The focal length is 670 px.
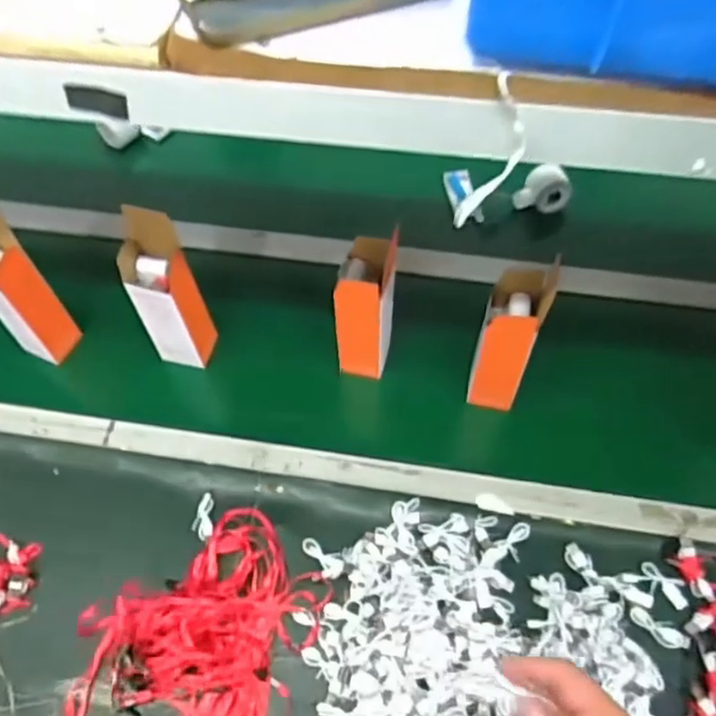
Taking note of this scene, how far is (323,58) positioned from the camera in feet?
1.264

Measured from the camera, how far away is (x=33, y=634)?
73.9cm

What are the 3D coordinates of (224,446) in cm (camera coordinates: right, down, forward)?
(-16.8, 11.2, 83.4)

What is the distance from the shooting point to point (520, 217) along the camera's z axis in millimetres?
1062

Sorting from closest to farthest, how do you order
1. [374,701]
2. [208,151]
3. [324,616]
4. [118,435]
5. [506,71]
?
[506,71], [374,701], [324,616], [118,435], [208,151]

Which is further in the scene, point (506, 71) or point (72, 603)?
point (72, 603)

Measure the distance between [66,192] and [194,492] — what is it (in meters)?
0.690

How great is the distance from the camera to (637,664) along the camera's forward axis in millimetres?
682

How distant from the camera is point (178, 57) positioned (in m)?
0.393

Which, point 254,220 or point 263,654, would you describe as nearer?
point 263,654

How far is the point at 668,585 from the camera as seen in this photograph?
0.752 metres

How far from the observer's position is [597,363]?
1485 millimetres

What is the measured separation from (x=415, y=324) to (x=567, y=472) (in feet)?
2.211

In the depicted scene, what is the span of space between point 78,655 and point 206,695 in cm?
15.7

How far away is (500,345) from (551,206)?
15.14 inches

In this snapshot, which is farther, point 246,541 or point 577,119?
point 246,541

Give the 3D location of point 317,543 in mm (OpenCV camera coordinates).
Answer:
(-47, 215, 767)

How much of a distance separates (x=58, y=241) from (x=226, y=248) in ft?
0.836

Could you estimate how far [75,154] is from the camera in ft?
3.822

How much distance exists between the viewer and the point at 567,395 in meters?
1.545

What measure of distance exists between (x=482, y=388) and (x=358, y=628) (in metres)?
0.313

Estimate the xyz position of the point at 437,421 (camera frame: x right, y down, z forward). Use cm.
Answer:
(14.0, 11.2, 118.0)

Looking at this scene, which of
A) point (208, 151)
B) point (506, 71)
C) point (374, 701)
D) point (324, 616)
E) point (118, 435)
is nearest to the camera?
point (506, 71)
